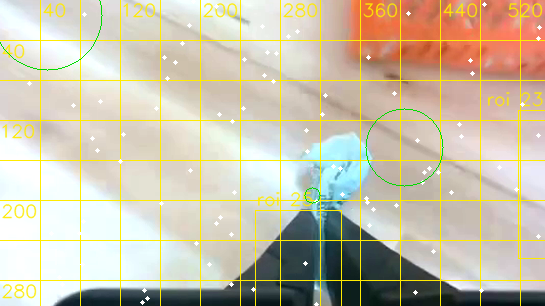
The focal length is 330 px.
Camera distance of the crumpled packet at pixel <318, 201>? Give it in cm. 11.4
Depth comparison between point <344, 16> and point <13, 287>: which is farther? point <344, 16>
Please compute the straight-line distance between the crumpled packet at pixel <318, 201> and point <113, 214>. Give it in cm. 7.5
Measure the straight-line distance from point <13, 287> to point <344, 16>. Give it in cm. 16.7
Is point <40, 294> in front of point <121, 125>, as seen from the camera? Yes
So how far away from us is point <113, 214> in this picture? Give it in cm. 12.3
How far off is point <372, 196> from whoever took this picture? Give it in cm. 12.4
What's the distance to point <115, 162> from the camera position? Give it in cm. 13.0
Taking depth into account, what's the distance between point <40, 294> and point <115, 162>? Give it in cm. 5.1
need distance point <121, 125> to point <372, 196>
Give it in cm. 10.2
